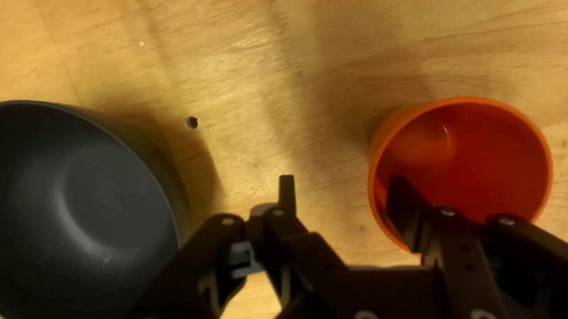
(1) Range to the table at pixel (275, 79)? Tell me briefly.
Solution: Roughly 230 mm from the viewpoint.
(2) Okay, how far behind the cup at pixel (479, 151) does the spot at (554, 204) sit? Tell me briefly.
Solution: Looks like 38 mm.
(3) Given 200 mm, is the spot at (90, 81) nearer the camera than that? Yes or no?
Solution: no
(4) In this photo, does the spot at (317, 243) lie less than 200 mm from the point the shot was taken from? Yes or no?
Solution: yes
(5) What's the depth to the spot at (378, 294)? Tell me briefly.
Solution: I'd estimate 81 mm.
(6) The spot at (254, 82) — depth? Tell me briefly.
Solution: That's 233 mm.
